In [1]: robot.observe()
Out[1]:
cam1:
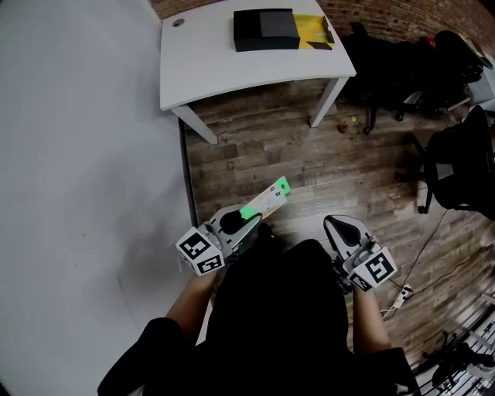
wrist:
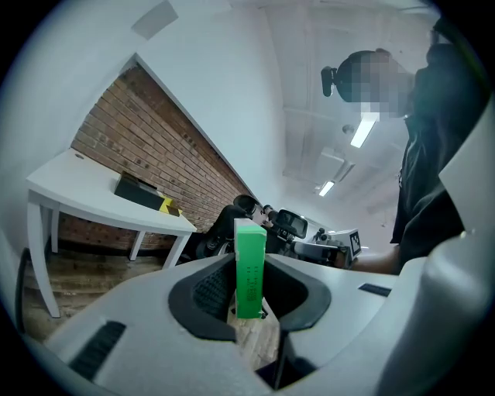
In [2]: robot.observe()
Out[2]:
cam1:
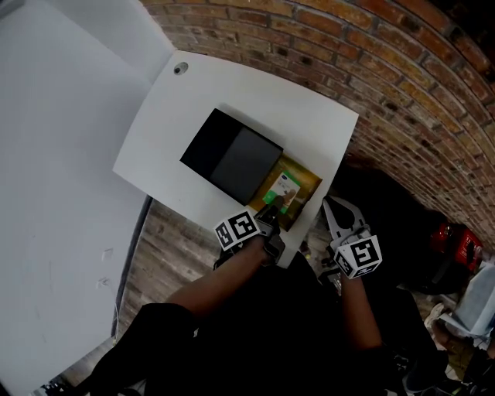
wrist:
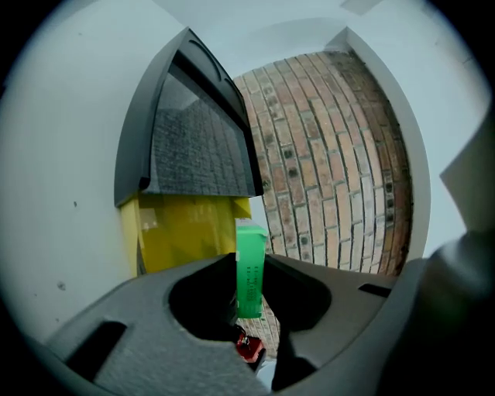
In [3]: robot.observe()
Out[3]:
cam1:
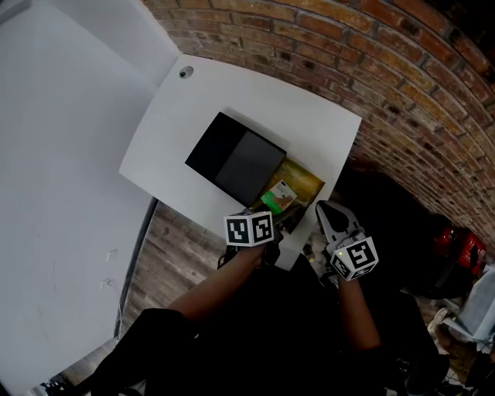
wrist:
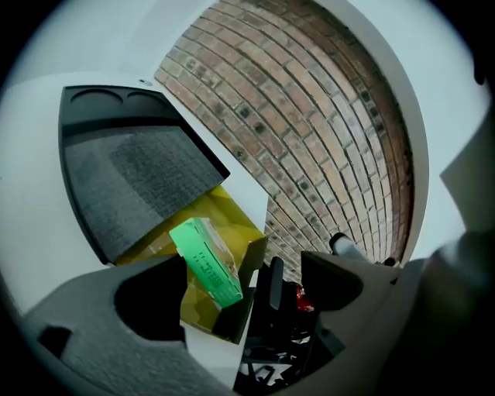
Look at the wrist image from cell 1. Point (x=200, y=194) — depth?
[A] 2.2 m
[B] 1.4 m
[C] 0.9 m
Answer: [B]
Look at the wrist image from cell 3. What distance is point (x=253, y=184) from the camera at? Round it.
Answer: 0.5 m
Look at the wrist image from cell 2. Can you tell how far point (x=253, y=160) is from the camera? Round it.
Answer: 0.2 m
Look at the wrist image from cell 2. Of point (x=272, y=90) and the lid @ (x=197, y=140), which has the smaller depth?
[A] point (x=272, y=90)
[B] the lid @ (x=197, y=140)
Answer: [B]
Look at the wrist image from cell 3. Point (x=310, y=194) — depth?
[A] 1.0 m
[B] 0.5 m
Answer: [B]
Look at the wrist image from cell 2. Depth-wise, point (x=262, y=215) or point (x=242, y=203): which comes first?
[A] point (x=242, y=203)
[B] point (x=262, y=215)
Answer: [A]
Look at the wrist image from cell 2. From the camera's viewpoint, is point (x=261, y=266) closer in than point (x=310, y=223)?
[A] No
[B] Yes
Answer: [B]
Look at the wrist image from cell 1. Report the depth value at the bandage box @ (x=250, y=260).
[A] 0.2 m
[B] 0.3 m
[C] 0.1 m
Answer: [C]
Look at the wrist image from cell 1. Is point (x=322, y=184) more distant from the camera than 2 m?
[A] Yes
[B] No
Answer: [A]
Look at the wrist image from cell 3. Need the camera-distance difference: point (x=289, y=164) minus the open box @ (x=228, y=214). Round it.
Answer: 0.2 m
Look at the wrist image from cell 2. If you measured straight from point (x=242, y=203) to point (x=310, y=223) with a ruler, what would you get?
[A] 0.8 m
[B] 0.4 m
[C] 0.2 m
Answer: [B]
